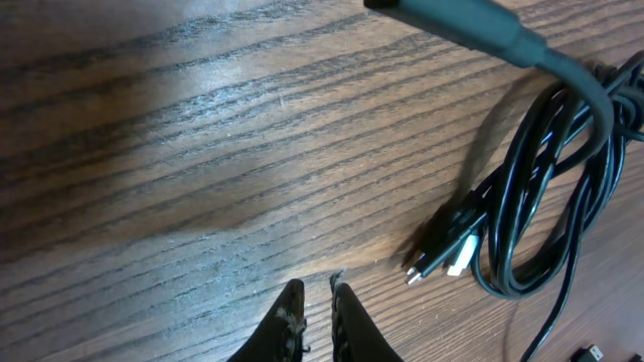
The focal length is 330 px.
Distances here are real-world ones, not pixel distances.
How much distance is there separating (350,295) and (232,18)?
0.259 feet

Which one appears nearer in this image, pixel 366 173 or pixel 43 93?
pixel 43 93

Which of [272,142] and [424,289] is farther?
[424,289]

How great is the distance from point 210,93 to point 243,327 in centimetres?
8.5

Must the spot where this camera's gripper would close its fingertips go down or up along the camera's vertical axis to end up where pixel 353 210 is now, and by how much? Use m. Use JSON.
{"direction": "up", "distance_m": 0.022}

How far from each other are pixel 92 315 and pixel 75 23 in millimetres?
79

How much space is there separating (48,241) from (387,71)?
0.114 metres

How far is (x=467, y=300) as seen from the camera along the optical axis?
0.194m

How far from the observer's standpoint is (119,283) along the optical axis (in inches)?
3.76

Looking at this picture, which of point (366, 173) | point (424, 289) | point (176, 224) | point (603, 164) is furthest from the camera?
point (603, 164)

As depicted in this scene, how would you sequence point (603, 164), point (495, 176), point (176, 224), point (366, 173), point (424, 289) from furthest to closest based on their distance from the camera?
point (603, 164)
point (424, 289)
point (495, 176)
point (366, 173)
point (176, 224)

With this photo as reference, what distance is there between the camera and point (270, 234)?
115 millimetres

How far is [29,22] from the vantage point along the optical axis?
0.070m

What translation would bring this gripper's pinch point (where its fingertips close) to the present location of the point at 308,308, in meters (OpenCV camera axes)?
(-0.005, 0.019, 0.039)

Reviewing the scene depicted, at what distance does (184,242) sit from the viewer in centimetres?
10.1

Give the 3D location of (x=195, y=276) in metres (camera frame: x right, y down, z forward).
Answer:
(-0.042, 0.031, 0.106)

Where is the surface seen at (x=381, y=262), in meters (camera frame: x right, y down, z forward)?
(0.026, 0.037, 0.147)

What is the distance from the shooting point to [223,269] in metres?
0.110

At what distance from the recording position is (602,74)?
17.0 cm

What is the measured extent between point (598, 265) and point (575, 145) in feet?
0.534

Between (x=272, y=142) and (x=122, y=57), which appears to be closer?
(x=122, y=57)

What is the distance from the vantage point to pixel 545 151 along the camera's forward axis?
0.440 ft

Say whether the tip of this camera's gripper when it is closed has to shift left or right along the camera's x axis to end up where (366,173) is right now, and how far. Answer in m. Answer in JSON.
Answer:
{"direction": "right", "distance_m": 0.018}

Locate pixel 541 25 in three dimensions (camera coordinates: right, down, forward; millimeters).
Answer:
(99, -71, 147)

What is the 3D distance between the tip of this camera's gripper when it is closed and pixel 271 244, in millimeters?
30

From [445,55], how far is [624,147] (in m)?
0.153

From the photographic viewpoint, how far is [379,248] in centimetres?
14.3
